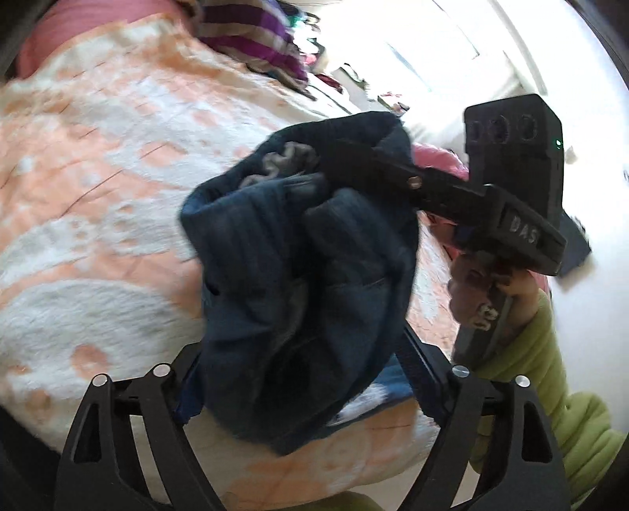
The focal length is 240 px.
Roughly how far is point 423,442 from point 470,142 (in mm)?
315

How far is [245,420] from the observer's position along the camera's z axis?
0.314 ft

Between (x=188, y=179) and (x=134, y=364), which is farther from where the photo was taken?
(x=188, y=179)

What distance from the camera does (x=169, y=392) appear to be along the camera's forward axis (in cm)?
6.3

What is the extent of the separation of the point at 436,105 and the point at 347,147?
3.235 m

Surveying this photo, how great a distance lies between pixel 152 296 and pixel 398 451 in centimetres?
26.3

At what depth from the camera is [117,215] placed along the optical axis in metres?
0.140

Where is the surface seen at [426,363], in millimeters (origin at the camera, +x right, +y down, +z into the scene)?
(44, 40, 80)

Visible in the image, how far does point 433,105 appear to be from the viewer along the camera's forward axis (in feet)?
7.433

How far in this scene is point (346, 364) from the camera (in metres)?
0.087

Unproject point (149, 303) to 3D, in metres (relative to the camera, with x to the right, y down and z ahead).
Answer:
(-0.104, 0.028, 0.127)

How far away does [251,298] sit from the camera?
0.303 feet

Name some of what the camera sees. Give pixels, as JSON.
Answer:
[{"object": "orange-and-white blanket", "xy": [99, 189]}, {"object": "blue denim pants", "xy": [311, 276]}]

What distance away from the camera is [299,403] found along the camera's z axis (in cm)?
9.6

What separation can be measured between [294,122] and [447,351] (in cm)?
57.4

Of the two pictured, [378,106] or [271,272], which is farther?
[378,106]

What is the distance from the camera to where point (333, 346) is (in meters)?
0.089

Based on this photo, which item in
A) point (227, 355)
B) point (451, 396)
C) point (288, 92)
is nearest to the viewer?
point (451, 396)
